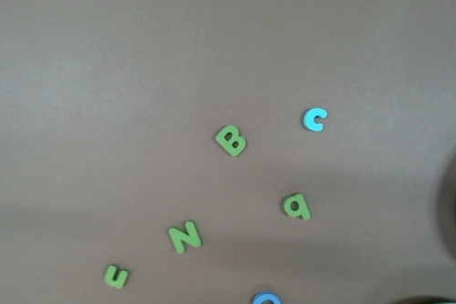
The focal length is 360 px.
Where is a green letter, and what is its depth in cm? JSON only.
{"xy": [228, 138], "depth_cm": 39.7}
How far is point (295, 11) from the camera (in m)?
0.375
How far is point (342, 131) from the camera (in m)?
0.398
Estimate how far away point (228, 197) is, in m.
0.409
